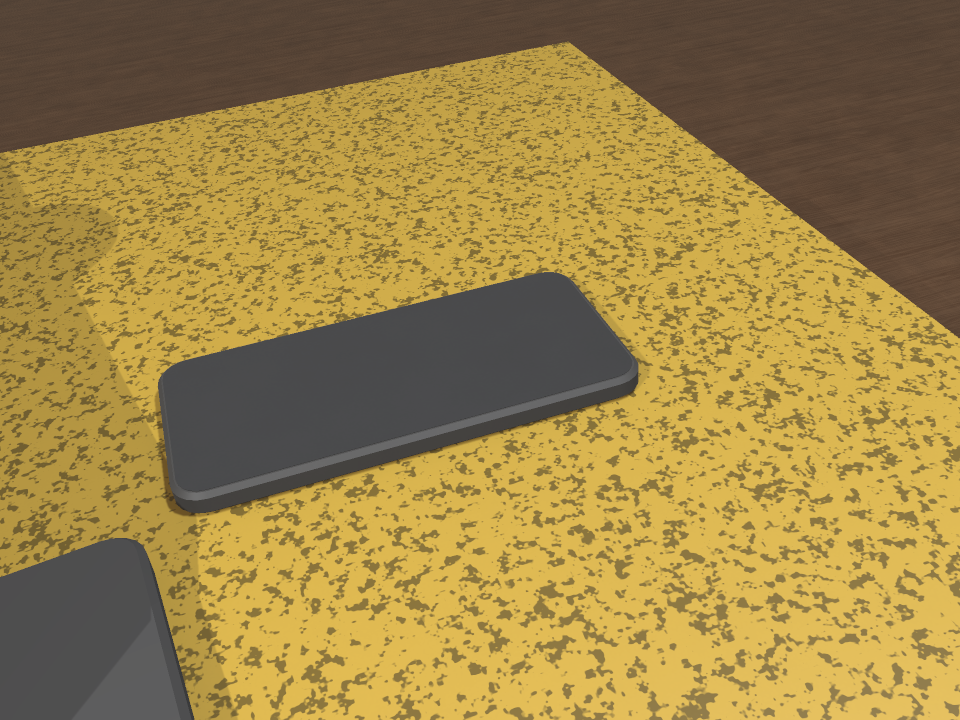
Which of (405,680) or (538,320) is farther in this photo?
(538,320)

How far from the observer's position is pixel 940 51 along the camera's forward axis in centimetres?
223.0

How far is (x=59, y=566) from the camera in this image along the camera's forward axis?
25.6 cm

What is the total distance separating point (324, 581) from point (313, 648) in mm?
21

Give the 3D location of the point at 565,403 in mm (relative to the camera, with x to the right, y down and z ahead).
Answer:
(26, 13, 304)

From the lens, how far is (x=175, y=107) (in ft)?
7.586

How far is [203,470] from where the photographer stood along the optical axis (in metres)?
0.288

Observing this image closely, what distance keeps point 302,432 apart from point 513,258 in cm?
12.5

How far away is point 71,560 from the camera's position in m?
0.258

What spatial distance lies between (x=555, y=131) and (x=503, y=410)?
218 mm

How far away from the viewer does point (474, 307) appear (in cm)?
34.5

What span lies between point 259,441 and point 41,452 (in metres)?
0.074

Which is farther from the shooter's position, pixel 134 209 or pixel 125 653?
pixel 134 209

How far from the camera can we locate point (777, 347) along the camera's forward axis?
32.7 cm

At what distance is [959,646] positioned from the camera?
0.231m

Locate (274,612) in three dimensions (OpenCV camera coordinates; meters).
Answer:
(-0.052, 0.064, 0.254)

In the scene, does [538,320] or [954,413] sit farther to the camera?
[538,320]
